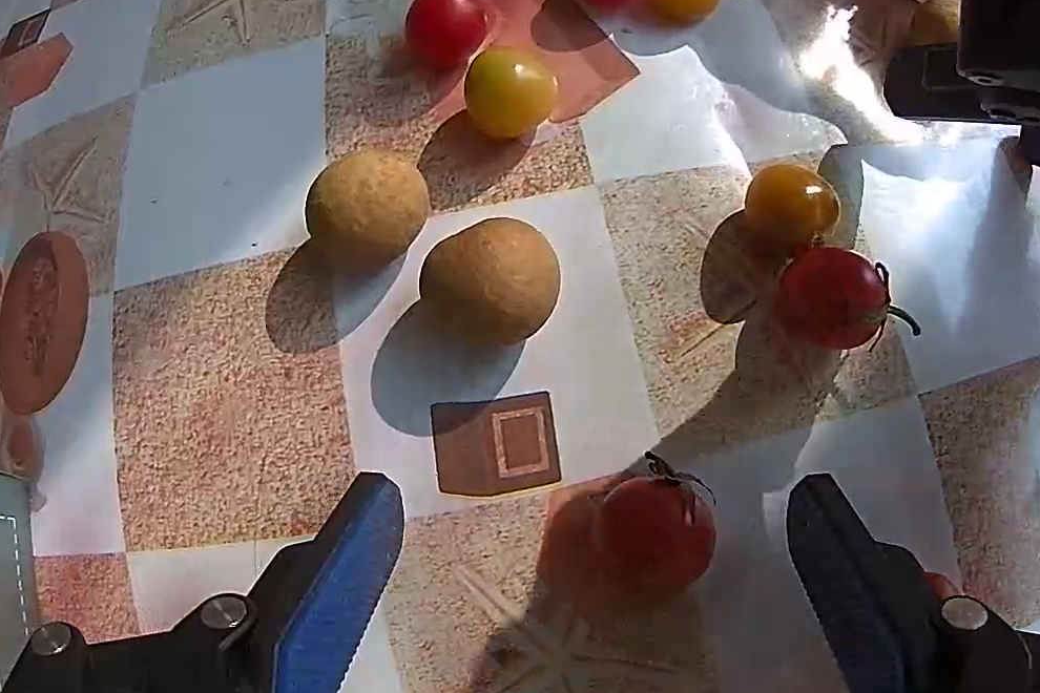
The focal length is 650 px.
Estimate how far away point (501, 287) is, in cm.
11.7
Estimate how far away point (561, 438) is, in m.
0.131
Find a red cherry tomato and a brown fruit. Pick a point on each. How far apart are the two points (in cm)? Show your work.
Red cherry tomato: at (443, 17), depth ≈ 14.4 cm
Brown fruit: at (491, 278), depth ≈ 11.7 cm
Difference across the image ≈ 6.8 cm
Depth difference = 14.4 - 11.7 = 2.7 cm
Total distance = sqrt(difference across the image^2 + depth difference^2) = sqrt(6.8^2 + 2.7^2) = 7.3 cm
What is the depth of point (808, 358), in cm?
14.0
